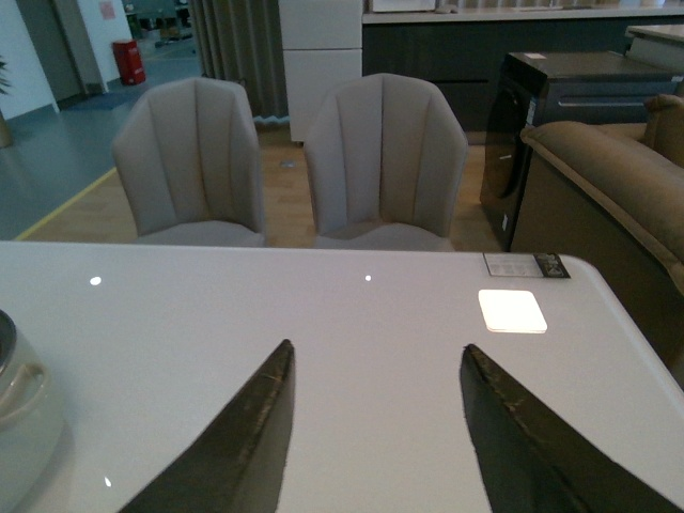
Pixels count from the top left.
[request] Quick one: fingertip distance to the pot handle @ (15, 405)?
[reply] 16.5 inches in a straight line.
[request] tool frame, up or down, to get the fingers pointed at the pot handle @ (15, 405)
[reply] The gripper should go down.
